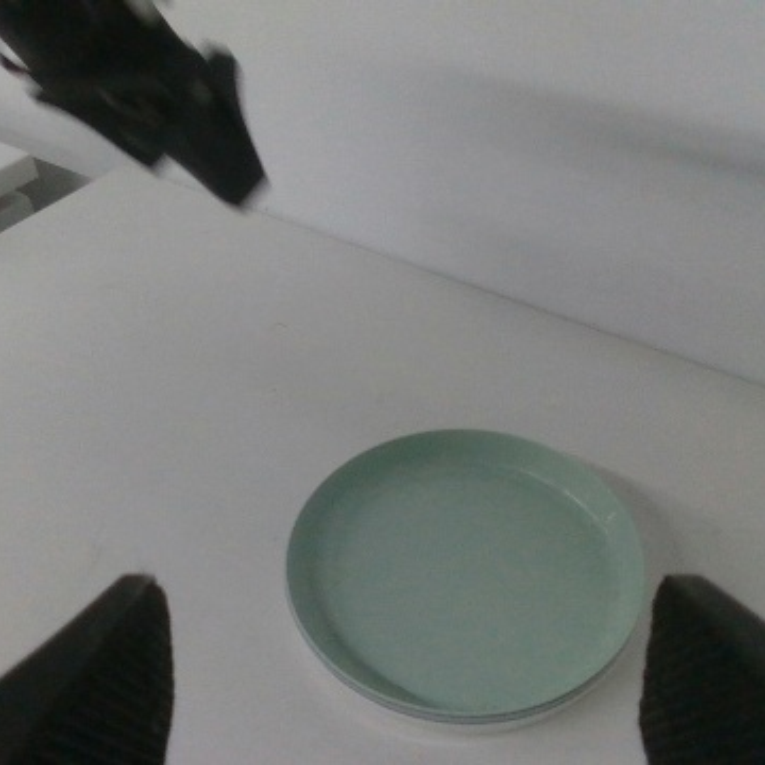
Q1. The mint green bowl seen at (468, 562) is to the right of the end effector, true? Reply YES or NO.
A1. YES

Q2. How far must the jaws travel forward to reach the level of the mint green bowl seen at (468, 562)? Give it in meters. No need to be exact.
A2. 0.36 m

